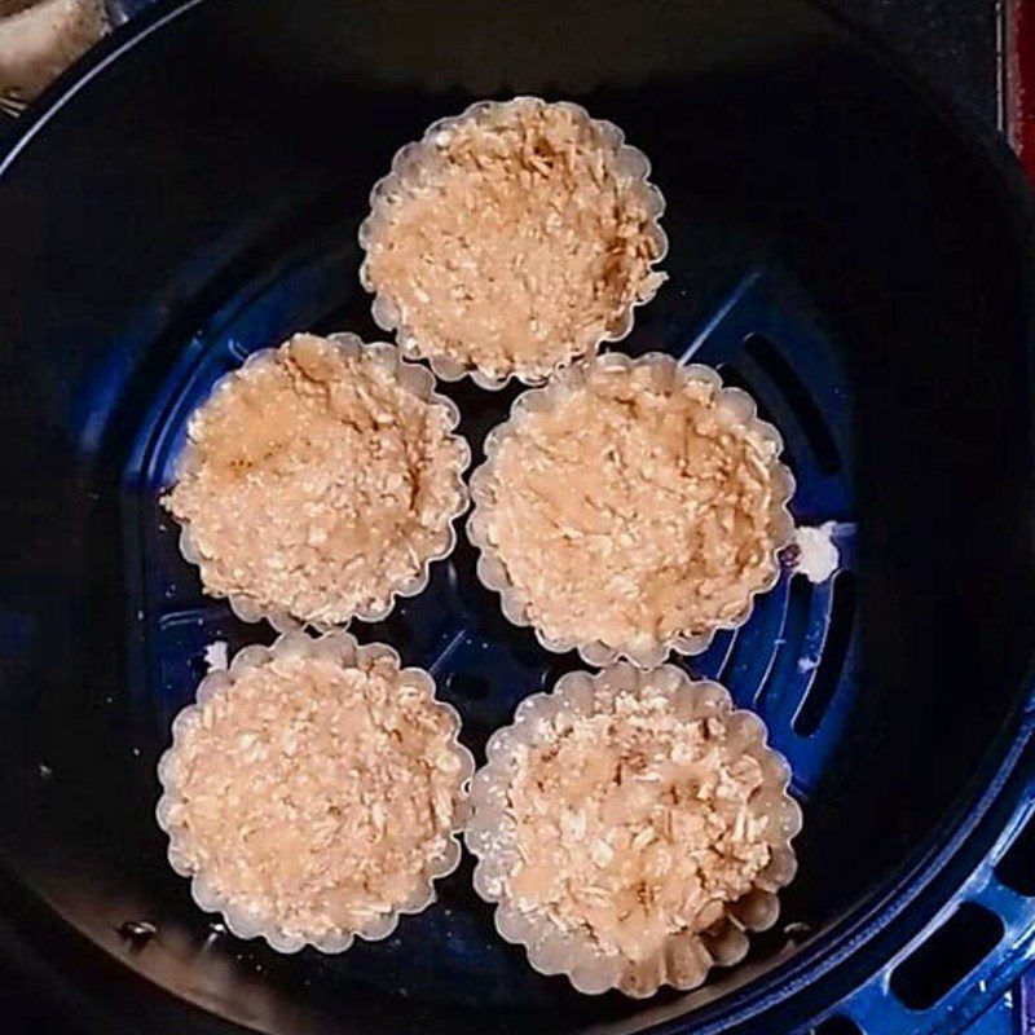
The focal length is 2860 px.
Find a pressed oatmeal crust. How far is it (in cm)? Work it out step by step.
Pixel: (318, 484)
Edges: (192, 536), (448, 430)
Size in the image = √((448 - 192)² + (536 - 430)²) = 277 px
Real size ≈ 6.5 cm
Depth = focal length · real size / size in the image = 2860 · 6.5 / 277 = 67.1 cm
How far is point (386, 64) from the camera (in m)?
0.670
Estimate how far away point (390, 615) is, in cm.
67.6
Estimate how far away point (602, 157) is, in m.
0.672
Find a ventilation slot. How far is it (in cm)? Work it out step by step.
Pixel: (829, 656)
Edges: (807, 735), (851, 573)
Size in the image = √((851 - 807)² + (735 - 573)²) = 168 px
Real size ≈ 3.9 cm
Depth = focal length · real size / size in the image = 2860 · 3.9 / 168 = 66.4 cm
